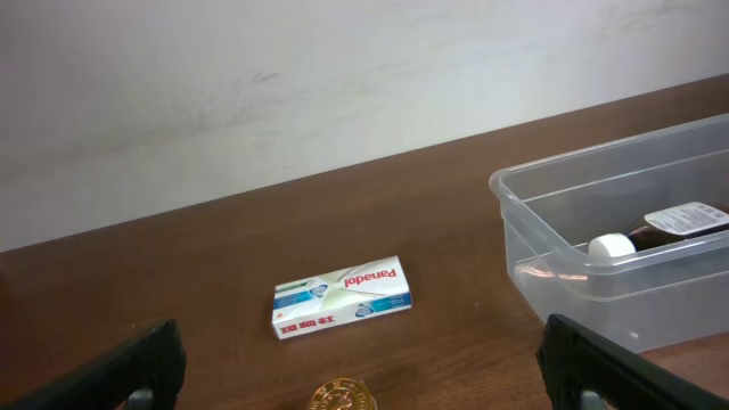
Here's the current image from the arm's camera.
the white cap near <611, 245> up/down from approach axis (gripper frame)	81 millimeters down
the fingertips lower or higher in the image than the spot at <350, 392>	Higher
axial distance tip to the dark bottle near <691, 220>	195 millimeters
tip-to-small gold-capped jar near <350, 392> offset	9 millimeters left, 120 millimeters down, 74 millimeters forward
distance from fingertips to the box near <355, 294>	235 millimeters
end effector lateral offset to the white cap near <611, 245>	191 millimeters right
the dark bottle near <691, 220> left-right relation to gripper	Right
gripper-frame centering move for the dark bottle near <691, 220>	269 millimeters right, 71 millimeters down
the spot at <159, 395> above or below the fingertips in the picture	Below
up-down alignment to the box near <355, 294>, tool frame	141 millimeters down
